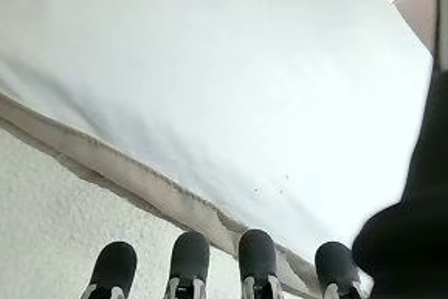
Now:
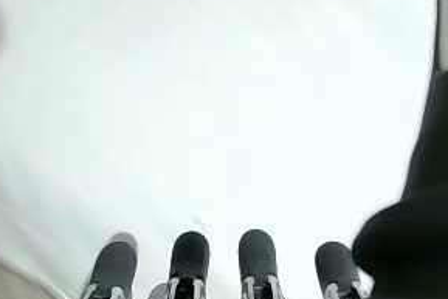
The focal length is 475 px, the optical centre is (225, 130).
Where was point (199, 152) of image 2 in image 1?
[271, 149]
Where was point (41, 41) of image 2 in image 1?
[183, 82]
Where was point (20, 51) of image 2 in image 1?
[175, 88]
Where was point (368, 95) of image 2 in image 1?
[352, 124]
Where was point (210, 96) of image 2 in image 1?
[270, 119]
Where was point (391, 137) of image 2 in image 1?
[368, 151]
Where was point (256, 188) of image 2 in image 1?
[302, 171]
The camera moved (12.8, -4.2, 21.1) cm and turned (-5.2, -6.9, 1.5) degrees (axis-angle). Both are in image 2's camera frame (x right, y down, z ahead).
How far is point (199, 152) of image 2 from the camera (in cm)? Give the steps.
In image 1: (271, 149)
Lens distortion: small
Corrected for the turn = (271, 149) rotated by (5.2, 6.9, -1.5) degrees = (330, 104)
Parallax in x = 330 - 199 = 131 px
Pixels from centre = 330 - 225 = 105 px
Depth = (focal length * move right - pixels from centre * move ahead) / parallax = (475 * 12.8 - 105 * 21.1) / 131 = (6080 - 2215.5) / 131 = 3864.5 / 131 = 29.5 cm
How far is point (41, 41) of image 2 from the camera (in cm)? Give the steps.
In image 1: (183, 82)
Lens distortion: small
Corrected for the turn = (183, 82) rotated by (5.2, 6.9, -1.5) degrees = (238, 39)
Parallax in x = 238 - 41 = 197 px
Pixels from centre = 238 - 225 = 13 px
Depth = (focal length * move right - pixels from centre * move ahead) / parallax = (475 * 12.8 - 13 * 21.1) / 197 = (6080 - 274.3) / 197 = 5805.7 / 197 = 29.5 cm
